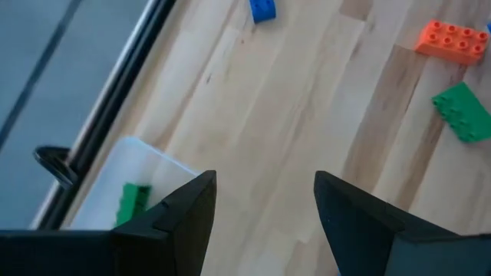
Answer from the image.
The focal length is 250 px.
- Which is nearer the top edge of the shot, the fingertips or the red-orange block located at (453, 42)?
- the red-orange block located at (453, 42)
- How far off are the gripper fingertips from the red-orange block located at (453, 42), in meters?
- ~0.317m
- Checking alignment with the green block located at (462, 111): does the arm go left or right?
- right
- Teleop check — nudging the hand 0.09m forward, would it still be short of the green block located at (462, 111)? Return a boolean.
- true
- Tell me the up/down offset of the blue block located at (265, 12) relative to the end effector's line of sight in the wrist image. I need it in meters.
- up 0.103m
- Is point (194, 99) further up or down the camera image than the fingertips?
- up
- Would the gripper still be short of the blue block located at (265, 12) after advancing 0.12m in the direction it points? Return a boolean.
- true
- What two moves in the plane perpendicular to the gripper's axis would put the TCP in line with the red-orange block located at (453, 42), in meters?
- right 0.228m / up 0.065m
